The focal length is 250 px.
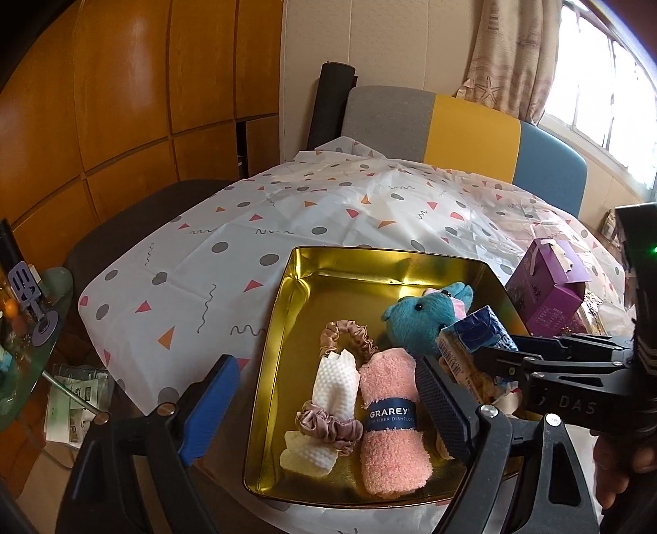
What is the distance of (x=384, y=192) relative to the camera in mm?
534

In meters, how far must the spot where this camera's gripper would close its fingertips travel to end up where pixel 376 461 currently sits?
0.099

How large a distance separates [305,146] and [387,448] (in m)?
1.528

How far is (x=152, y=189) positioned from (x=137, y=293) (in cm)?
65.7

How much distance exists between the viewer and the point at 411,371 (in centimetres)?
20.1

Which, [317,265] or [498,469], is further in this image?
[317,265]

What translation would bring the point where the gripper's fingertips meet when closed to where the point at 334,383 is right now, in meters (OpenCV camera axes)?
(0.007, 0.043, 0.065)

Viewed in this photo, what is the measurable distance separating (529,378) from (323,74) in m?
1.377

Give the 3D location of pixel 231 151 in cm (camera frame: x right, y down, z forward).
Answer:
(-46.3, -66.2, 104.1)

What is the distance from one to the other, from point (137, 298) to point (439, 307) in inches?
15.79

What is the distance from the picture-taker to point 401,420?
0.168 metres

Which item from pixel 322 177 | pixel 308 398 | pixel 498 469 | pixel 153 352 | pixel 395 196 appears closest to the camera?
pixel 498 469

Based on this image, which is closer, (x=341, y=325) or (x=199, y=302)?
(x=341, y=325)

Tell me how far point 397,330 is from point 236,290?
21.7cm

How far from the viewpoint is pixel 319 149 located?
3.295 ft

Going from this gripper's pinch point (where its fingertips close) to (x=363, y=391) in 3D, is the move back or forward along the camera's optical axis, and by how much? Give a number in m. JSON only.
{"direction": "forward", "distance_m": 0.074}

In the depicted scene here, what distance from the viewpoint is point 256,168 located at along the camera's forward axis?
48.83 inches

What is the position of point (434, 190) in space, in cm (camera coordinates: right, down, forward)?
(27.8, -24.9, 57.3)

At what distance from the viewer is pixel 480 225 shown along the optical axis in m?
0.535

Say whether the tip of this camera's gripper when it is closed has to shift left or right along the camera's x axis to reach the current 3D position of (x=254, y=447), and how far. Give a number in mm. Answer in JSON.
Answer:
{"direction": "left", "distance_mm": 52}

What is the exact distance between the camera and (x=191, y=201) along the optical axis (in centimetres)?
59.3

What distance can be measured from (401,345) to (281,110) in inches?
60.69

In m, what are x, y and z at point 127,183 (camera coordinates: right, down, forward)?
(-0.687, -0.358, 0.612)

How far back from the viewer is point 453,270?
329 mm

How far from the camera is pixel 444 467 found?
0.162 meters

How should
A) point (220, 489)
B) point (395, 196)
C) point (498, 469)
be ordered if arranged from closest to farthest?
point (498, 469) < point (220, 489) < point (395, 196)

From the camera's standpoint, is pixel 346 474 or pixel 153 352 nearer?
pixel 346 474
